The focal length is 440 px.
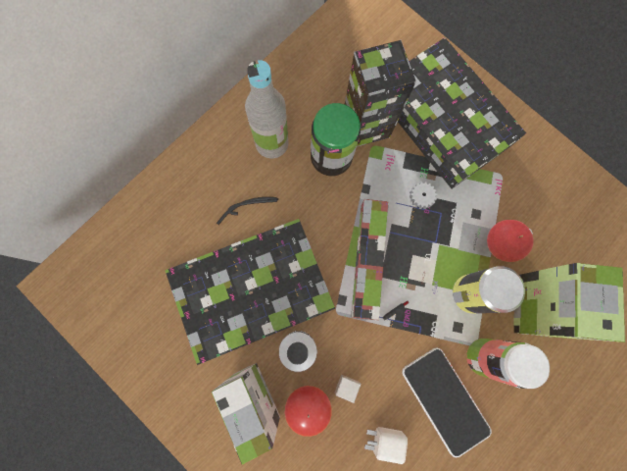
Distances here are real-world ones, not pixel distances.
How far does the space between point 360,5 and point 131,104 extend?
0.469 meters

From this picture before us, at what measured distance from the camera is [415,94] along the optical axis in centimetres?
74.5

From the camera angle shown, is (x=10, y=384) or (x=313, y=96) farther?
(x=10, y=384)

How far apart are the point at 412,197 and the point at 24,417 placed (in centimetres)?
149.5

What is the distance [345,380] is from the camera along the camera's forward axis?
680mm

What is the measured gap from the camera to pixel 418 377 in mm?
705

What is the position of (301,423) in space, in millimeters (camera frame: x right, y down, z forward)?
(-18, 274, 635)

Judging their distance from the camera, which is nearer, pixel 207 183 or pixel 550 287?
pixel 550 287

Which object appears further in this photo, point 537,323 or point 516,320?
point 516,320

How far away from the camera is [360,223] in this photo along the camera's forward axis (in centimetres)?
74.6

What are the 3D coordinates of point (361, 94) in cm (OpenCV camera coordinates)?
(7.0, -20.6, 63.8)

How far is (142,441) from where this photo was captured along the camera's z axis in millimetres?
1449

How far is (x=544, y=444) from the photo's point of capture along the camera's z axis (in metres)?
0.697

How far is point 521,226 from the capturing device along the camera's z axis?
0.701 m

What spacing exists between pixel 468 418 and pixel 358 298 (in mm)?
261

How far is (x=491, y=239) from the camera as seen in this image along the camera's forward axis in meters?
0.716

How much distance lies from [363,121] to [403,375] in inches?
16.26
